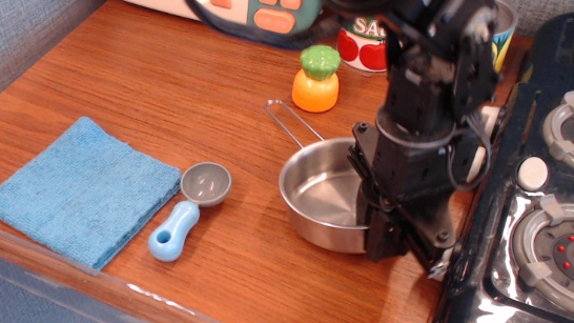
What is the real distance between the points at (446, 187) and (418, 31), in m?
0.129
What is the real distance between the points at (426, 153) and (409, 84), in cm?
3.7
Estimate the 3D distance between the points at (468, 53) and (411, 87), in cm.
4.0
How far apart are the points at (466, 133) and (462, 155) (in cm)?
1.7
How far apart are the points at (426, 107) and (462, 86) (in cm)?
2.2
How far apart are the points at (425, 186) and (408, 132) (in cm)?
4.3
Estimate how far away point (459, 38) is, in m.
0.268
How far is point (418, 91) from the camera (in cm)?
30.5
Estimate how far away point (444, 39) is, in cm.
26.1
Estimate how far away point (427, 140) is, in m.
0.320
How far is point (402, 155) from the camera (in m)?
0.333
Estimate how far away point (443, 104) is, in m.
0.307
